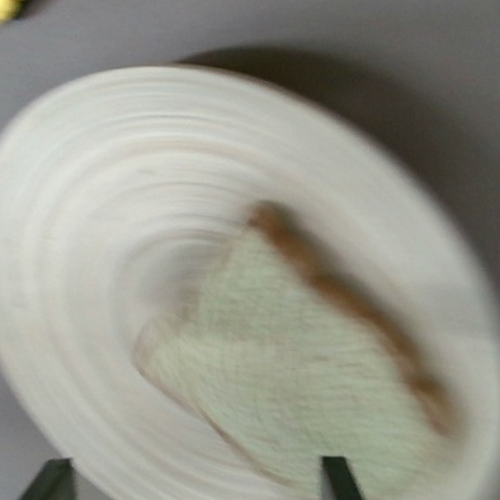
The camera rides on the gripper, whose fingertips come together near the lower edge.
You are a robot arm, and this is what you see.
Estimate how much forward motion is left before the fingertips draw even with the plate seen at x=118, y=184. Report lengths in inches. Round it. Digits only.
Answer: 5
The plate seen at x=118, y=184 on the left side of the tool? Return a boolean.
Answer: true
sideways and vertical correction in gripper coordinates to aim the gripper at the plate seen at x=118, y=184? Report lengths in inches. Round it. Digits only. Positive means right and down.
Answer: (-2, -4)
